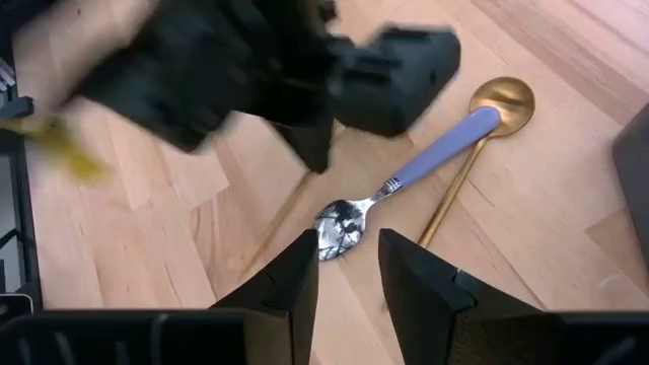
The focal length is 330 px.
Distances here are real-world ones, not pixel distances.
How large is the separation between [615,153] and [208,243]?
0.290 metres

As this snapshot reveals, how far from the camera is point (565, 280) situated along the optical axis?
193mm

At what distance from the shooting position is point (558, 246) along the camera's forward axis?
0.654ft

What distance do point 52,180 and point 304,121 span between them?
311 mm

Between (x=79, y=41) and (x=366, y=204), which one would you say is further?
(x=79, y=41)

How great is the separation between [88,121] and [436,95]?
1.205 feet

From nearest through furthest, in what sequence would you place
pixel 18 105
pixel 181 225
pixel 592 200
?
pixel 592 200 < pixel 181 225 < pixel 18 105

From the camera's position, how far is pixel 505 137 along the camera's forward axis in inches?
9.07

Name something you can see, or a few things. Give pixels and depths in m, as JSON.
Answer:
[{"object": "gold spoon", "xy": [503, 101], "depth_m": 0.225}, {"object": "silver spoon", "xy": [340, 225], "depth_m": 0.233}]

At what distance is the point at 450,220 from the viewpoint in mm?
221

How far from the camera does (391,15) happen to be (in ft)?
0.961

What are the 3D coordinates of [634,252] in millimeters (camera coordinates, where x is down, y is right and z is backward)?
(40, 181, -188)

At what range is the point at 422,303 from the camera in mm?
73

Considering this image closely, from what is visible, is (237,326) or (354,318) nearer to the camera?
(237,326)

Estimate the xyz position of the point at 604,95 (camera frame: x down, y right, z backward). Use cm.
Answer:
(-6.1, 19.4, -22.2)

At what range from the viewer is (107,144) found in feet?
1.086

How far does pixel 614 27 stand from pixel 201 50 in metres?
0.289

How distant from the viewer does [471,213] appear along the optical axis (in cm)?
21.9
